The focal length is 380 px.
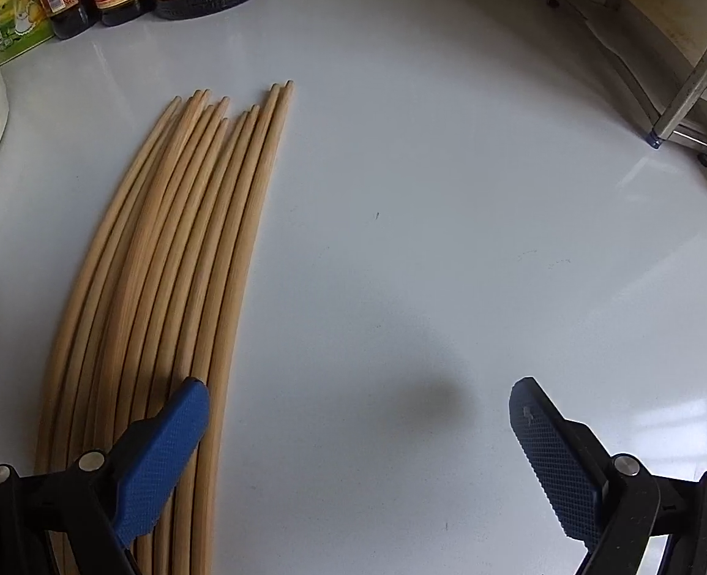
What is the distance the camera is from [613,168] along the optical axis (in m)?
0.176

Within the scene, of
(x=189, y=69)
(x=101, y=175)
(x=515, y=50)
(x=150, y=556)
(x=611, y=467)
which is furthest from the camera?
(x=515, y=50)

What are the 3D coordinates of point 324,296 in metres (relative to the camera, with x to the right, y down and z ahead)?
(-0.011, 0.003, 0.138)

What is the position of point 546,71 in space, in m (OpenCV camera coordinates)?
(0.137, -0.154, 0.211)

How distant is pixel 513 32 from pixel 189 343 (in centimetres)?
31.3

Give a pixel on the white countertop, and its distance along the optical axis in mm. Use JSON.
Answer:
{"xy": [479, 176], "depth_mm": 165}

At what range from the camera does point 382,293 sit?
140 millimetres

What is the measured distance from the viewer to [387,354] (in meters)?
0.131

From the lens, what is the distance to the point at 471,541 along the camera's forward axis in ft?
0.342

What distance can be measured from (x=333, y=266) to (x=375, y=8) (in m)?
0.226

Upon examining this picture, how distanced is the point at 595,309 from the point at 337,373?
11.4cm

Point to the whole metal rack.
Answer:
(681, 23)

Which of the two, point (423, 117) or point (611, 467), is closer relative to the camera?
point (611, 467)

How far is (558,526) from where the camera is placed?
0.344 feet

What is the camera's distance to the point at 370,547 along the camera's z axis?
10.4 cm

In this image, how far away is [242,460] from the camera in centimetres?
11.4

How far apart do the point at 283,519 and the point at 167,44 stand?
30.1 centimetres

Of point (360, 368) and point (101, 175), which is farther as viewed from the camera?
point (101, 175)

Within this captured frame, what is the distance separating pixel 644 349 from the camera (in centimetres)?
13.3
